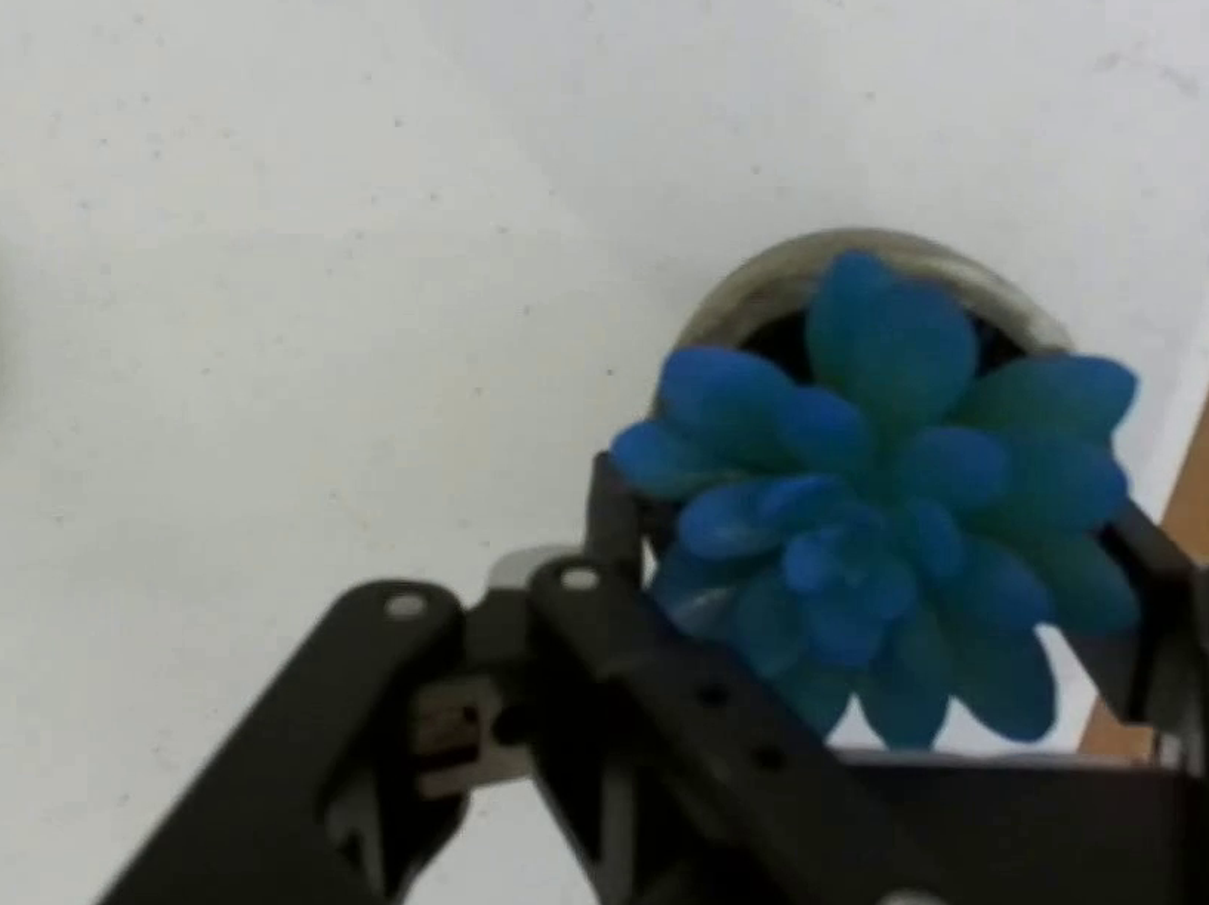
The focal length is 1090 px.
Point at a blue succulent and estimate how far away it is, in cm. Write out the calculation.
Position in the image: (901, 488)
Endpoints: (658, 412), (1133, 621)
Apparent size = √((1133 - 658)² + (621 - 412)²) = 519 px
Actual size ≈ 6.4 cm
Depth = focal length · actual size / apparent size = 1090 · 6.4 / 519 = 13.4 cm
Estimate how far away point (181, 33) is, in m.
0.206
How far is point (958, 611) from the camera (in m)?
0.127
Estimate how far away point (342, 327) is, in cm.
21.1
